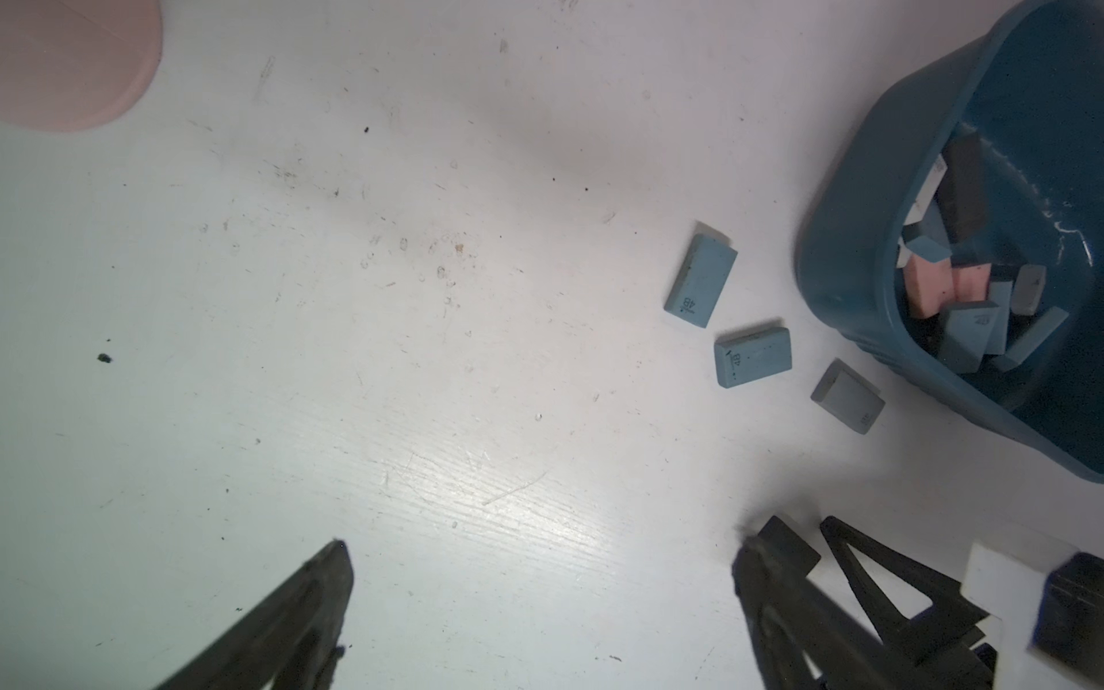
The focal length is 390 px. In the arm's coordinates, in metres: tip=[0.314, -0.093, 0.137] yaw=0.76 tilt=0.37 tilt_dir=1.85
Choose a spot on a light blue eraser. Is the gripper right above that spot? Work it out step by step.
Light blue eraser: pixel (968, 319)
Going straight down, the gripper lands at: (506, 402)
Offset right in the image ≈ 0.281 m
Offset up in the image ≈ 0.040 m
Image right, in the arm's axes = (cos(yaw), sin(yaw)) = (cos(0.76), sin(0.76)) = (0.725, 0.689)
Image up, in the arm's axes = (-sin(yaw), cos(yaw)) = (-0.689, 0.725)
Move = offset right · image right + offset up · image up = 0.281 · (0.725, 0.689) + 0.040 · (-0.689, 0.725) = (0.176, 0.223) m
Goal = tip + move = (0.314, -0.093) + (0.176, 0.223) = (0.490, 0.130) m
Distance to move = √(0.176² + 0.223²) = 0.284 m
Lined up (within 0.02 m)? 0.284 ≥ 0.02, so no
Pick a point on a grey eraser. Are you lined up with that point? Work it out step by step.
Grey eraser: pixel (845, 396)
Going straight down, the gripper lands at: (506, 402)
Offset right in the image ≈ 0.215 m
Offset up in the image ≈ -0.006 m
Image right, in the arm's axes = (cos(yaw), sin(yaw)) = (cos(0.76), sin(0.76)) = (0.725, 0.689)
Image up, in the arm's axes = (-sin(yaw), cos(yaw)) = (-0.689, 0.725)
Move = offset right · image right + offset up · image up = 0.215 · (0.725, 0.689) + (-0.006) · (-0.689, 0.725) = (0.160, 0.144) m
Goal = tip + move = (0.314, -0.093) + (0.160, 0.144) = (0.474, 0.051) m
Distance to move = √(0.160² + 0.144²) = 0.215 m
Lined up (within 0.02 m)? 0.215 ≥ 0.02, so no
